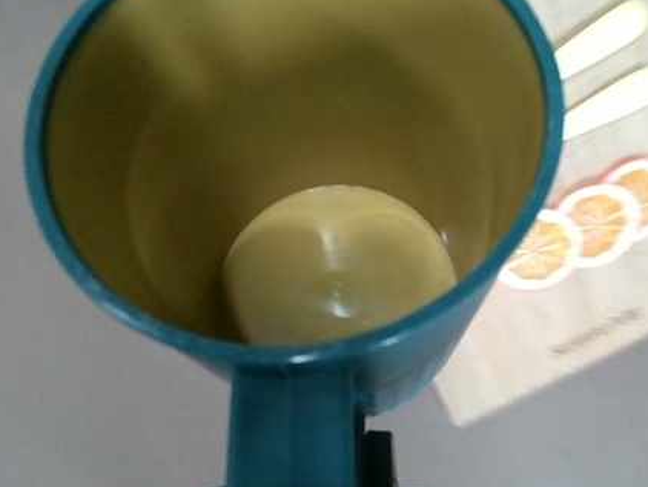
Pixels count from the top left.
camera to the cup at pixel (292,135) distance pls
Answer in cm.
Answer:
14.5 centimeters
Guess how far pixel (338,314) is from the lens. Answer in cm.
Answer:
15.5 centimeters
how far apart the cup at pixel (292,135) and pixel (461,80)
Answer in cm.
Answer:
4.9 centimeters
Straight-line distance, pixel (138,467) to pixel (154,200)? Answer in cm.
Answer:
36.7 centimeters
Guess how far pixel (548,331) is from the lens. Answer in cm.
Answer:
41.4 centimeters
